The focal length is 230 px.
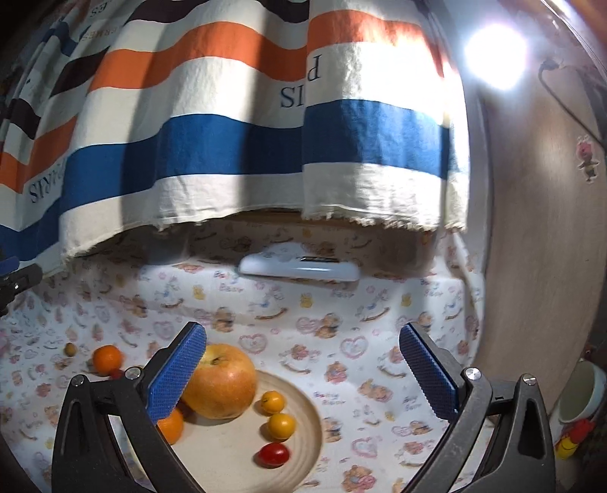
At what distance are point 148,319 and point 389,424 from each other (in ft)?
1.165

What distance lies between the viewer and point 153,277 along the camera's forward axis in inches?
10.12

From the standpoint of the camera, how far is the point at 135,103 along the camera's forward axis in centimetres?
18.3

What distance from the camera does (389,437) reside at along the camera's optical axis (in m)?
0.196

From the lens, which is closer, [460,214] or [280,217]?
[460,214]

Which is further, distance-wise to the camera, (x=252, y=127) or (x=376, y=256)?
(x=376, y=256)

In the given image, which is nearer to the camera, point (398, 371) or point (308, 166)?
point (308, 166)

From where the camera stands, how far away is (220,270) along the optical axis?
0.885 feet

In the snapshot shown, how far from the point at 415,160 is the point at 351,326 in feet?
0.681

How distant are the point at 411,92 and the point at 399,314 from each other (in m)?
0.265

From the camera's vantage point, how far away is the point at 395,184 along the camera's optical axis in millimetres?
192

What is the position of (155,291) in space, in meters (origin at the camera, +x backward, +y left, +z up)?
(-0.258, 0.194, -0.047)

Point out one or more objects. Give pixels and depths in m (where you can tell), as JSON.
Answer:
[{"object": "wood-panelled wall", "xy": [539, 246]}, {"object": "white remote control", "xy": [300, 268], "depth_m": 0.257}, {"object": "cartoon sticker", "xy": [587, 158]}, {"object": "plate", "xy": [304, 413], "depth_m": 0.206}, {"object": "nursery-print cloth", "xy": [342, 333], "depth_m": 0.284}]

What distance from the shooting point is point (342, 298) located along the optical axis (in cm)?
27.2

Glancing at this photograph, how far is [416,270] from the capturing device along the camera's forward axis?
0.953 ft

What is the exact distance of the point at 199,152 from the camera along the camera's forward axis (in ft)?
0.634

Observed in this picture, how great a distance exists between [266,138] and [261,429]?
338 millimetres

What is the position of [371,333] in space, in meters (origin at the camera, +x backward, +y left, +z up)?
(-0.283, -0.089, -0.102)
